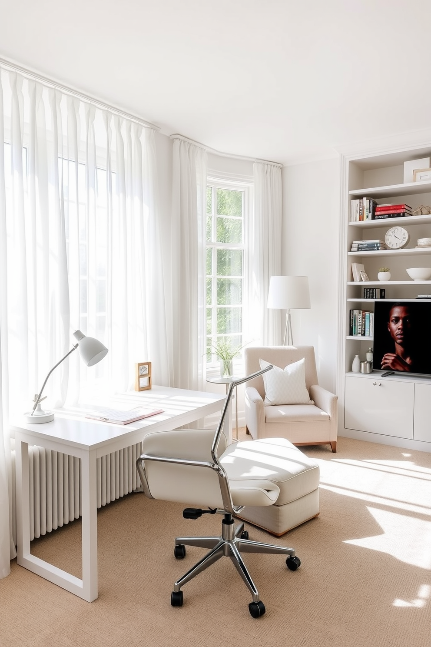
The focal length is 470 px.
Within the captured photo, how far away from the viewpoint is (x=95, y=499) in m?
2.15

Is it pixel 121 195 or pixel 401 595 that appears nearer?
pixel 401 595

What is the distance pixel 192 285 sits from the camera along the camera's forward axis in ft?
13.2

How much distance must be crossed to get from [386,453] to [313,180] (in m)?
2.68

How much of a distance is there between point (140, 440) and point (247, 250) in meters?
2.88

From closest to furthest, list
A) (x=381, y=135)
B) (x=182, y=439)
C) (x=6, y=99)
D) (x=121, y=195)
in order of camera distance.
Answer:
(x=182, y=439), (x=6, y=99), (x=121, y=195), (x=381, y=135)

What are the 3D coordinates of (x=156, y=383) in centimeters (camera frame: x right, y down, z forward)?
(-46, 47, 367)

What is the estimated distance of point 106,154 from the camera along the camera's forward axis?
127 inches

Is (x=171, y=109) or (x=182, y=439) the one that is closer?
(x=182, y=439)

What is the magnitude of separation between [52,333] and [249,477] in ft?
4.58

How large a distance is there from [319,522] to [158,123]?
3.01 meters

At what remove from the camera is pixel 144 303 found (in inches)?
137

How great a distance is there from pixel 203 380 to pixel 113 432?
196cm

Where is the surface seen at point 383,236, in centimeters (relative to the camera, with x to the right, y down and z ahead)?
(162, -83, 455)

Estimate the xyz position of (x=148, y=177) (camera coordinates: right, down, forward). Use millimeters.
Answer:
(-498, -1088, 3537)

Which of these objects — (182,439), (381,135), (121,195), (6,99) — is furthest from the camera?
(381,135)

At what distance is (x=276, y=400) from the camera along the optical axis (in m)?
4.09

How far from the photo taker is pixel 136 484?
3.25 meters

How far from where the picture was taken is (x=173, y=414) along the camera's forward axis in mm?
2645

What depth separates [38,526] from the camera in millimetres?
2568

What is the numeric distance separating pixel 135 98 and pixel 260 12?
120 cm

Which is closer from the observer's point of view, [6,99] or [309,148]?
[6,99]

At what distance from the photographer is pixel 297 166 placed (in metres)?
4.86
